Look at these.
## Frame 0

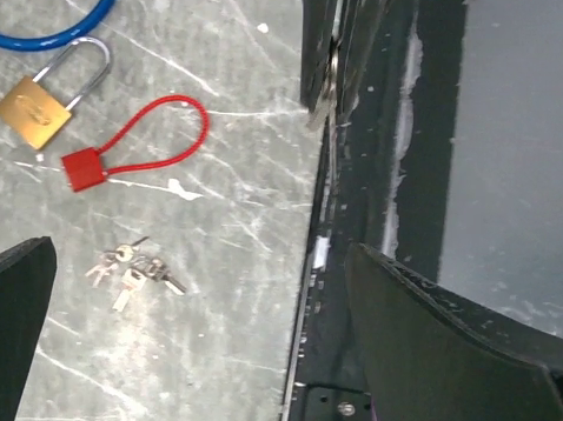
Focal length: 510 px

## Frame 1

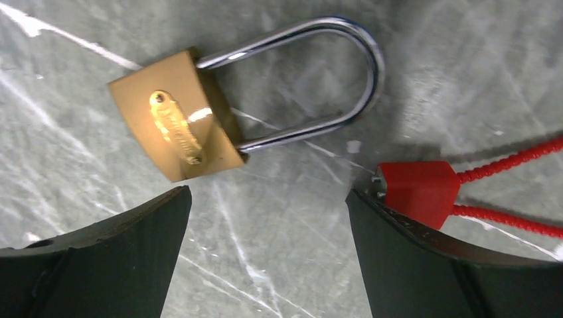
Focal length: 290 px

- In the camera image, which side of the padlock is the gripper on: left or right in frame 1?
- Right.
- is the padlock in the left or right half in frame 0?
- Left.
